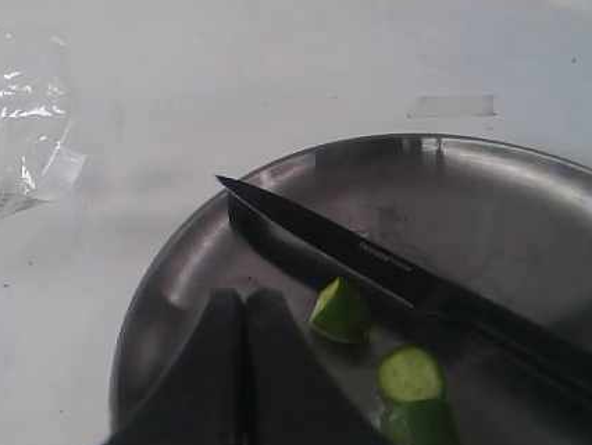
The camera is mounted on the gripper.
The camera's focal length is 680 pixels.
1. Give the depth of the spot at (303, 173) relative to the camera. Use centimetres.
34.6 cm.
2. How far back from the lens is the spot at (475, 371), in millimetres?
276 mm.
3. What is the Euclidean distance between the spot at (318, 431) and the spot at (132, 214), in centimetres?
27.1 cm.
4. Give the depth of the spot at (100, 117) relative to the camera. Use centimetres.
39.3 cm.
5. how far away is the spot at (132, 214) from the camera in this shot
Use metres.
0.334 m.
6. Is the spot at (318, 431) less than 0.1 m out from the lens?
Yes.
